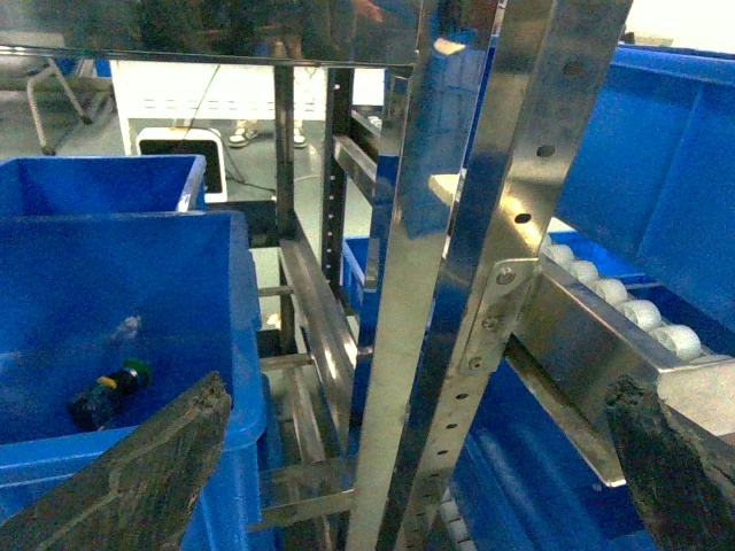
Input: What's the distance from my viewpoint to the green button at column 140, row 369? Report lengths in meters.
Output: I'd say 0.516 m.
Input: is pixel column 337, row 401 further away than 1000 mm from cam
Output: no
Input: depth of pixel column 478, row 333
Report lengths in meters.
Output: About 0.390 m.
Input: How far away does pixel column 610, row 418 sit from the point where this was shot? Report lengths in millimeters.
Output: The depth is 98 mm.
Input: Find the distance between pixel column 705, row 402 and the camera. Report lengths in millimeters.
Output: 270 mm from the camera.
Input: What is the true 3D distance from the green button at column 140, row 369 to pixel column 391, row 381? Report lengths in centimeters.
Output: About 32.6 cm.
